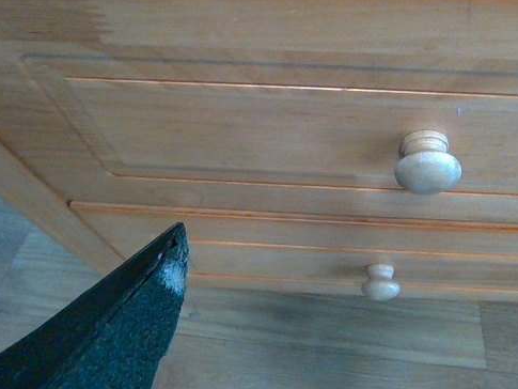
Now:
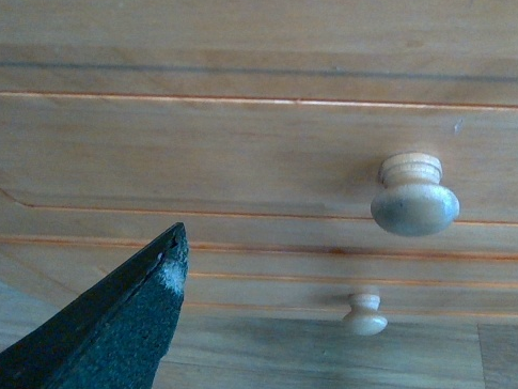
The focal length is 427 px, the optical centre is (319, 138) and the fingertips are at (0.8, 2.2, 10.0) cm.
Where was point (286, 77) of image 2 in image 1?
[338, 71]
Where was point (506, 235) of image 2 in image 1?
[501, 205]
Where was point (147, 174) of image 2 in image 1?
[221, 147]
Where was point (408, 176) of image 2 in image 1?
[422, 146]
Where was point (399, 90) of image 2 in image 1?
[418, 81]
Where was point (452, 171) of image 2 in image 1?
[456, 146]
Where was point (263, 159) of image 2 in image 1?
[312, 135]
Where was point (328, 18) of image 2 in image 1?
[372, 30]
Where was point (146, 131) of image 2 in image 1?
[229, 111]
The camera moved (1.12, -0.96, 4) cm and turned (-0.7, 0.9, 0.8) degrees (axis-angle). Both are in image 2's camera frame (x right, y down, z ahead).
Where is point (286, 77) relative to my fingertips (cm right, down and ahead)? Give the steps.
Same point in image 1: (338, 71)
Lens distortion: small
Corrected for the turn = (338, 71) rotated by (0.7, -0.9, -0.8) degrees = (330, 65)
Parallax in x = 330 - 286 = 44 px
Pixels from centre = 330 - 319 = 11 px
Depth = (focal length * move right - pixels from centre * move ahead) / parallax = (427 * 1.12 - 11 * 4) / 44 = (478.24 - 44) / 44 = 434.24 / 44 = 9.9 cm
Right of the camera = (x - centre x) * depth / focal length = (286 - 319) * 9.9 / 427 = -0.8 cm
Down from the camera = (y - centre y) * depth / focal length = (77 - 138) * 9.9 / 427 = -1.4 cm
Offset = (right, down, depth) - fingertips = (-0.8, -1.4, 9.9) - (0.8, 2.2, 10.0) = (-1.6, -3.6, -0.1) cm
If I closed now, would that point be between the fingertips? no
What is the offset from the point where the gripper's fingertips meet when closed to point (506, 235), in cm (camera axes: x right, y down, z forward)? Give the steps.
Same point in image 1: (501, 205)
Lens distortion: small
Corrected for the turn = (501, 205) rotated by (0.7, -0.9, -0.8) degrees = (494, 197)
Parallax in y = 197 - 235 = -38 px
Pixels from centre = 197 - 138 = 59 px
Depth = (focal length * move down - pixels from centre * move ahead) / parallax = (427 * (-0.96) - 59 * 4) / (-38) = (-409.92 - 236) / (-38) = -645.92 / (-38) = 17.0 cm
Right of the camera = (x - centre x) * depth / focal length = (506 - 319) * 17.0 / 427 = 7.4 cm
Down from the camera = (y - centre y) * depth / focal length = (235 - 138) * 17.0 / 427 = 3.9 cm
Offset = (right, down, depth) - fingertips = (7.4, 3.9, 17.0) - (0.8, 2.2, 10.0) = (6.6, 1.7, 7.0) cm
If I closed now, would that point be between the fingertips? no
